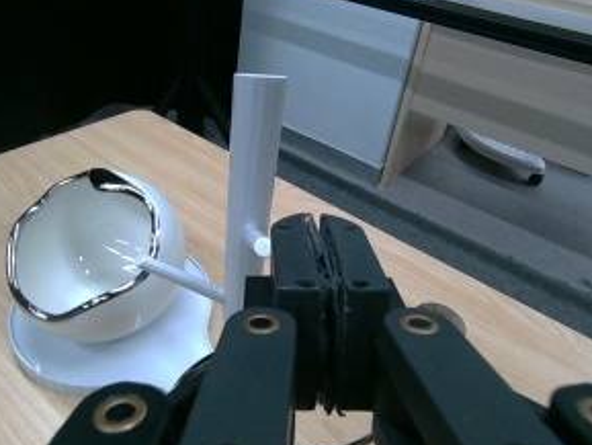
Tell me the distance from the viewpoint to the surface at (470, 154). 6.6 ft.
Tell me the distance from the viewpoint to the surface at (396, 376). 0.2 ft.
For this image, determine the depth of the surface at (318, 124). 5.8 ft.
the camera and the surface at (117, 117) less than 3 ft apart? Yes.
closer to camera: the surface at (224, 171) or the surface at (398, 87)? The surface at (224, 171).
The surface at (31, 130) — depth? 4.6 ft.
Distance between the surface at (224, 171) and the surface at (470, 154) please 5.5 ft.
